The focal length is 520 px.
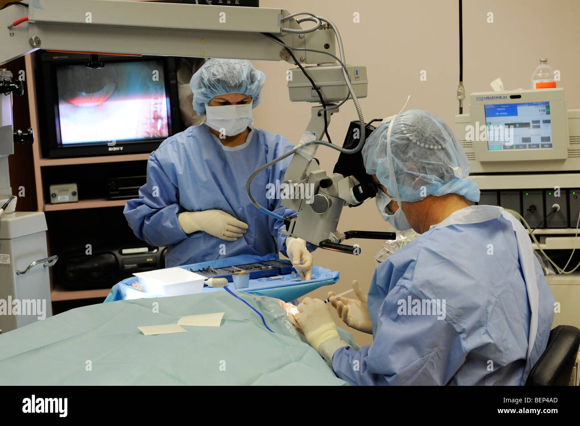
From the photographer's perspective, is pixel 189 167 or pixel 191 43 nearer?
pixel 191 43

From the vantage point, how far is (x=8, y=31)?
1063mm

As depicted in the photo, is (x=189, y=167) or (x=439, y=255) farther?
(x=189, y=167)

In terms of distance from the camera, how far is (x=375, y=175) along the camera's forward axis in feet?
4.28

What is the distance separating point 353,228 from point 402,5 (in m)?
1.29

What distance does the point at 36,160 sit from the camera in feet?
8.61

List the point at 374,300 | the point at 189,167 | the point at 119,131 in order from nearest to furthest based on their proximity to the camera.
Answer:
the point at 374,300
the point at 189,167
the point at 119,131

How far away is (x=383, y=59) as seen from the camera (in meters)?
2.97

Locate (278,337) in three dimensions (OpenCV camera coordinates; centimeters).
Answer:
(-3, 29, 121)

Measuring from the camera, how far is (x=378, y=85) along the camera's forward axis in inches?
117

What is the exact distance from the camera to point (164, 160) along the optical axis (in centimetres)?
206

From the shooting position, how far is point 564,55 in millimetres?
2852

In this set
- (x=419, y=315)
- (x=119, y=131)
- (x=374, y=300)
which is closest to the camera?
(x=419, y=315)

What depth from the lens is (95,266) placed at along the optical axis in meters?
2.68

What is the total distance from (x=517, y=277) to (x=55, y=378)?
95 centimetres

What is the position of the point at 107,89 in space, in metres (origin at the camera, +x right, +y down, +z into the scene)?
(-0.94, -0.64, 2.70)

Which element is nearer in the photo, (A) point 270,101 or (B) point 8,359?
(B) point 8,359

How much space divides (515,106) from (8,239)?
6.44ft

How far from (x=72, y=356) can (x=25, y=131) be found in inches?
77.4

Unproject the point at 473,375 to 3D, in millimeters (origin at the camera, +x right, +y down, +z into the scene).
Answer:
(369, 327, 1056)

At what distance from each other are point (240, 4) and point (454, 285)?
760mm

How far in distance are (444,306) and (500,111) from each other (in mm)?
1335

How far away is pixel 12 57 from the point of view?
1075 mm
